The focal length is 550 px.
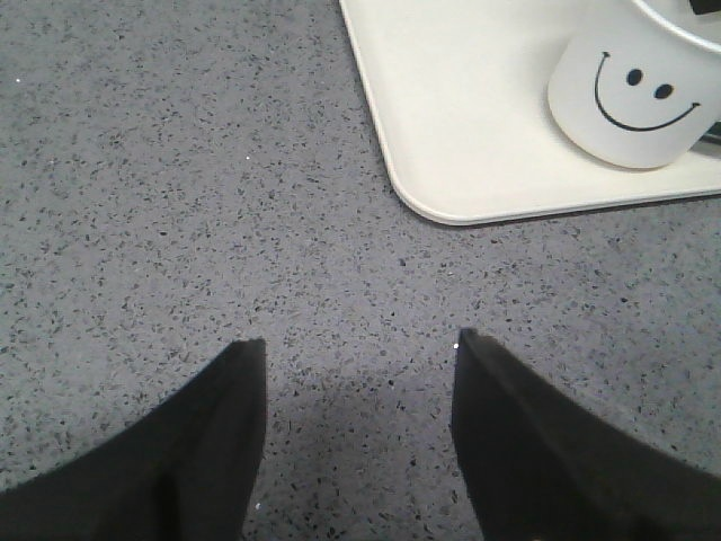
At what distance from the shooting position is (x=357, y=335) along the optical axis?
9.74 inches

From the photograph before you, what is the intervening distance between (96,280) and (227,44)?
6.51 inches

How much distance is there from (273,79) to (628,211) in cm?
21.2

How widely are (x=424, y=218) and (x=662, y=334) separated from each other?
0.412 feet

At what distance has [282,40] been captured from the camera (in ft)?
1.12

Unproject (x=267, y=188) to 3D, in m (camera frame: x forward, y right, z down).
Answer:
(0.283, -0.048, -0.029)

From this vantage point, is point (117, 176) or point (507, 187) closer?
point (117, 176)

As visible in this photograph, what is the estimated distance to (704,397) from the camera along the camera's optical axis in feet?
0.82

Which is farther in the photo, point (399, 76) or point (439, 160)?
point (399, 76)

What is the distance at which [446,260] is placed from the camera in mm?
272

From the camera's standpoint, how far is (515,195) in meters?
0.30

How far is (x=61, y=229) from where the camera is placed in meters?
0.26

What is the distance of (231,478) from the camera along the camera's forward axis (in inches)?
3.72

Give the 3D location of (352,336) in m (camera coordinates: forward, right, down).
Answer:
(0.247, -0.004, 0.041)

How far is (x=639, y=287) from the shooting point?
0.28 meters

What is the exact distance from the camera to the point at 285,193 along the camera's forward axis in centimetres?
28.3

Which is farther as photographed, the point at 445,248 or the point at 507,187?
the point at 507,187

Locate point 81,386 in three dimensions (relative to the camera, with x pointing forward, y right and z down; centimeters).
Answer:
(22.4, -11.2, 5.6)

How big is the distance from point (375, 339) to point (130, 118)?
17.7 centimetres

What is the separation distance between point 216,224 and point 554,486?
221mm

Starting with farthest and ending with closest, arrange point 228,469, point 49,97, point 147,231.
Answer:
point 49,97, point 147,231, point 228,469

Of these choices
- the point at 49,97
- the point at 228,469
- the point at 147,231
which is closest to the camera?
the point at 228,469

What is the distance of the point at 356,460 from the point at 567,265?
14.2cm
